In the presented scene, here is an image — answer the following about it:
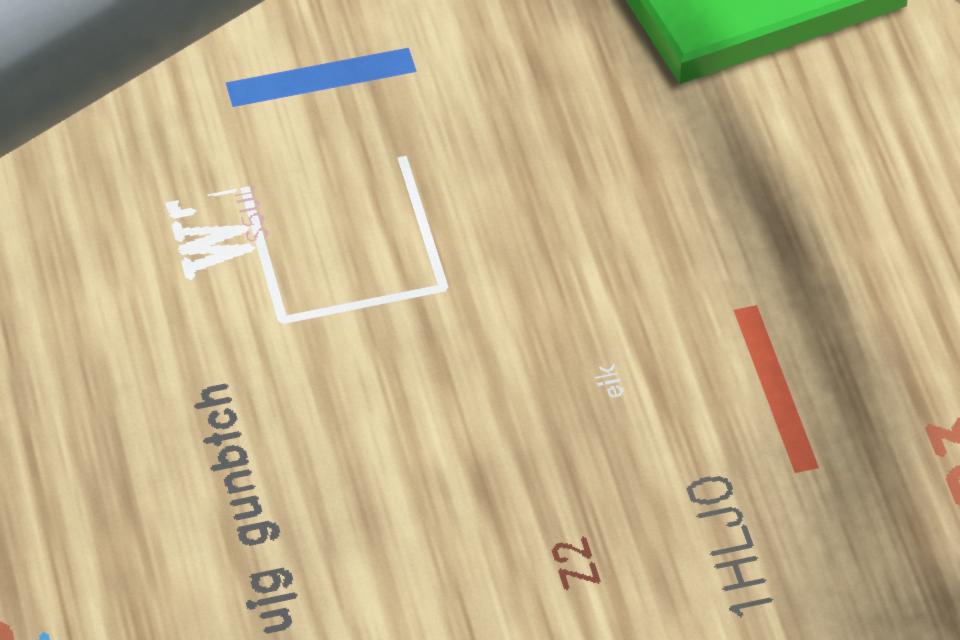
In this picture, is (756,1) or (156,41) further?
(756,1)

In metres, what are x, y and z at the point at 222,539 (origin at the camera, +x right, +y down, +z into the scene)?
(-0.083, 0.071, 1.287)

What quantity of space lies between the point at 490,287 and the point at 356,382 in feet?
0.20

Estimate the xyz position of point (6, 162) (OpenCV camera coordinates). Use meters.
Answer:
(-0.165, -0.055, 1.388)

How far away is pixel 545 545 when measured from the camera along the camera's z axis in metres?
1.28

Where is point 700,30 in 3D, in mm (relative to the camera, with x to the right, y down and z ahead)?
(78, -102, 1405)

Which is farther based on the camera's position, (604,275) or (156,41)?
(604,275)

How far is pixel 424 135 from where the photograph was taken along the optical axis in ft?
4.58

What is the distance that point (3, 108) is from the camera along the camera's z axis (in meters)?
0.73

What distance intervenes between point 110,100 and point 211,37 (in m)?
0.05

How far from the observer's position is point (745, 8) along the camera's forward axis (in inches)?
55.57

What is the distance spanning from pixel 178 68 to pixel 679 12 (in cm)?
17.9

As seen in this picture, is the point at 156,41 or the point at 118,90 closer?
the point at 156,41

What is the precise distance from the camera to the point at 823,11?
141.2 cm

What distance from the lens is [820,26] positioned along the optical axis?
4.647ft

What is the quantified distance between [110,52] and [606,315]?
62.9cm

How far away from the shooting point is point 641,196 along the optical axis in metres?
1.38

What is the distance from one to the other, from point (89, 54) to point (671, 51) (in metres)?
0.69

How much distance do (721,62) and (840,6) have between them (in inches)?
1.87

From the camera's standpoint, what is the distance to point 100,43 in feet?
2.38

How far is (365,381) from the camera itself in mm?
1327
